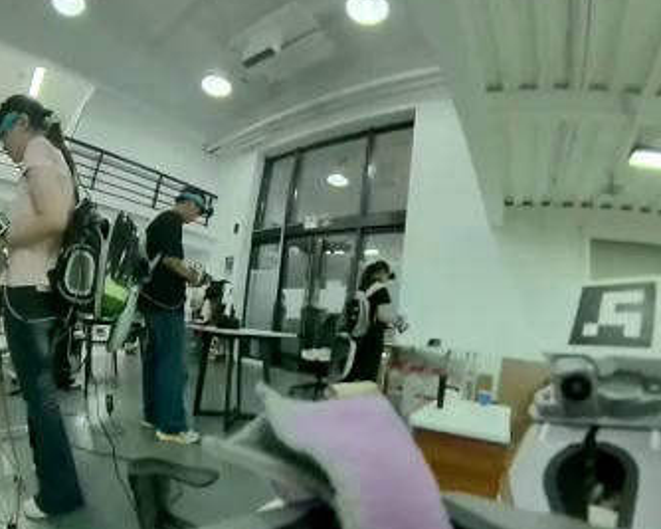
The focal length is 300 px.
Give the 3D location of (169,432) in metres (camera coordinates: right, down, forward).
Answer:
(-1.082, 1.009, 1.633)

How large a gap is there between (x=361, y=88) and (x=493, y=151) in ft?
10.406

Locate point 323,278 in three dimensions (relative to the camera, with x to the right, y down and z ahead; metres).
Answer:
(-0.119, 0.226, 5.141)

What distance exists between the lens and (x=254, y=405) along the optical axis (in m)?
2.643

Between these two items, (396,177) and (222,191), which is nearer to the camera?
(396,177)

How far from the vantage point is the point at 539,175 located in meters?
2.619

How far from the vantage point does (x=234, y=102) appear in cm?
580.1

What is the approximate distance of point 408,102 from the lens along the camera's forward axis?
14.944 feet

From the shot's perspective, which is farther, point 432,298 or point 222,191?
point 222,191

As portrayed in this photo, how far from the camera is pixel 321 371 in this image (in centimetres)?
353.4

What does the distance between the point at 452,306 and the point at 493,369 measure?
92.9 cm

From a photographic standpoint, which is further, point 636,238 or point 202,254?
point 202,254

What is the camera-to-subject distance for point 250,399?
2.837 meters

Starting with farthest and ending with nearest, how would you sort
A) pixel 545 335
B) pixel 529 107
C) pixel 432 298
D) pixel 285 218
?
pixel 285 218, pixel 432 298, pixel 545 335, pixel 529 107

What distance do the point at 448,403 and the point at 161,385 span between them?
69.14 inches

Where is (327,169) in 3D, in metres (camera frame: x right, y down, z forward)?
(-0.073, -1.761, 5.683)

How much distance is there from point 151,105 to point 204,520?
6700 mm

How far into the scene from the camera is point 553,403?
140mm

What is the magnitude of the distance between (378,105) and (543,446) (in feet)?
17.976

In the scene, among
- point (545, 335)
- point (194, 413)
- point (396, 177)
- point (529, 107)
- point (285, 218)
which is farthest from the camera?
point (285, 218)

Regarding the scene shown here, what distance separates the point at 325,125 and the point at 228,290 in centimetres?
345.6

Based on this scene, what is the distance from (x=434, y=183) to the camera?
4.006m

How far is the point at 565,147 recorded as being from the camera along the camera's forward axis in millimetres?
2118
